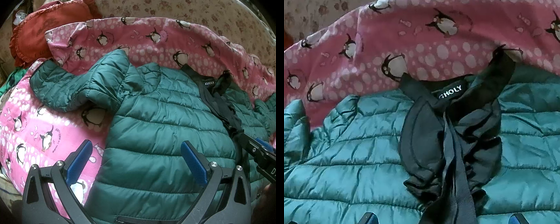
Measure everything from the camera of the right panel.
The segment joining the spot at pixel (x=401, y=11) and the green puffer jacket at (x=550, y=167) has a length of 0.313 m.
The distance between the camera and the green puffer jacket at (x=550, y=167) comes out to 0.147 m.
The distance separating the spot at pixel (x=361, y=147) and the spot at pixel (x=521, y=84) is roughly 0.230 m.
Checking the spot at pixel (x=317, y=46) against the spot at pixel (x=401, y=11), the one with less depth is the spot at pixel (x=401, y=11).
The spot at pixel (x=557, y=97) appears at a camera distance of 0.224 m.
The spot at pixel (x=542, y=50) appears at a camera distance of 0.264 m.
The spot at pixel (x=521, y=84) has a depth from the camera of 0.254 m.
